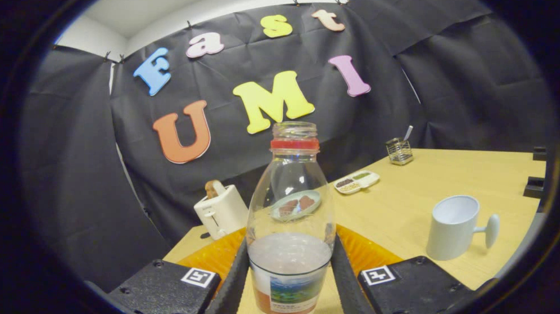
Estimate the distance that separates the divided snack dish at x=356, y=181 and pixel x=408, y=220. -> Approx. 325 mm
What's the distance from my viewpoint to the white toaster at x=221, y=209? -> Approx. 526 mm
Where along the depth axis is pixel x=408, y=220, counting from the camera? -> Approx. 280 mm
